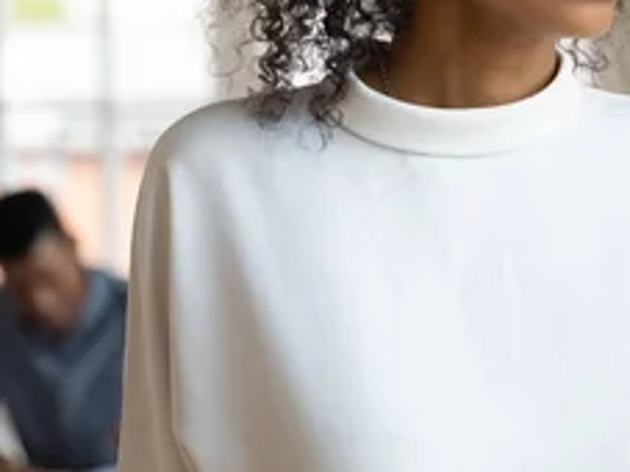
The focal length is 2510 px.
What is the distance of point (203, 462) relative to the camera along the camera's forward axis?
133cm

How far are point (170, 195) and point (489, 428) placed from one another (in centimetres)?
22

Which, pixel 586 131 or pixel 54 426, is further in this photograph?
pixel 54 426

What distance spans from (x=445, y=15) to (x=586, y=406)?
0.77 ft

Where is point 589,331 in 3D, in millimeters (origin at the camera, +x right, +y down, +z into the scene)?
(144, 50, 1315)

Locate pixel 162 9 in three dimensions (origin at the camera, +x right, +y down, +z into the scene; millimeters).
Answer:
(-372, -552, 6109)

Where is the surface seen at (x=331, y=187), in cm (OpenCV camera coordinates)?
(1, -3, 135)

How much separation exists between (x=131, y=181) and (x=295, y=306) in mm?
4860

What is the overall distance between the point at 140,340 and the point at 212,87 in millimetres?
4743

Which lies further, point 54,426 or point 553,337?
point 54,426

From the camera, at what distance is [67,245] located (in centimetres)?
493

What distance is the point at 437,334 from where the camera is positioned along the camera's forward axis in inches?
51.7

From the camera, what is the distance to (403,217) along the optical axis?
4.37ft

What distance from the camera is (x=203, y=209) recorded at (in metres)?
1.36

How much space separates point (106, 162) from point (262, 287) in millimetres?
4855

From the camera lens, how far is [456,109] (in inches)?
53.5

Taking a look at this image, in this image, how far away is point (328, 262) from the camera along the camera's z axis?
4.35 ft

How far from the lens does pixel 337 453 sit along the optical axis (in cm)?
129

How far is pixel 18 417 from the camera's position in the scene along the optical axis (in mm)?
5086

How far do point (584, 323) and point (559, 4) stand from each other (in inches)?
6.6
